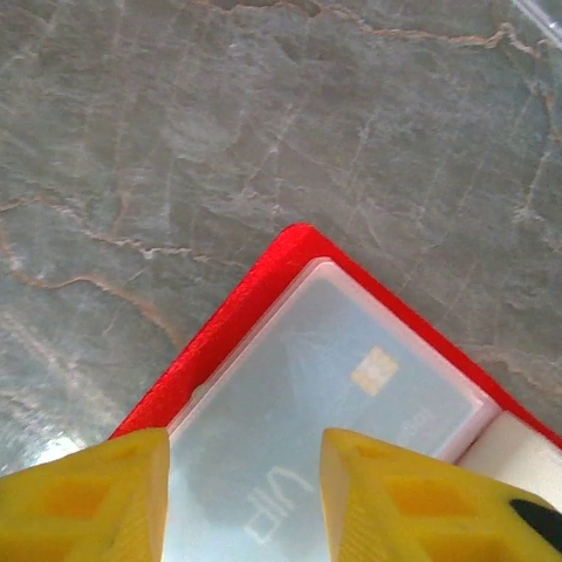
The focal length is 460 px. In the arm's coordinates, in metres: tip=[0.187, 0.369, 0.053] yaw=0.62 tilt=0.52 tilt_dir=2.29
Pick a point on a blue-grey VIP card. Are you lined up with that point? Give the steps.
Blue-grey VIP card: pixel (329, 360)
Going straight down, the gripper lands at: (252, 417)
Gap right in the image ≈ 0.021 m
Gap up in the image ≈ 0.016 m
Image right, in the arm's axes = (cos(yaw), sin(yaw)) = (cos(0.62), sin(0.62)) = (0.814, 0.581)
Image up, in the arm's axes = (-sin(yaw), cos(yaw)) = (-0.581, 0.814)
Move = gap right × image right + gap up × image up = 0.021 × (0.814, 0.581) + 0.016 × (-0.581, 0.814) = (0.008, 0.025) m
Target = tip + move = (0.187, 0.369) + (0.008, 0.025) = (0.195, 0.394) m
Distance to move = √(0.008² + 0.025²) = 0.026 m
Lined up (within 0.02 m)? 0.026 ≥ 0.02, so no
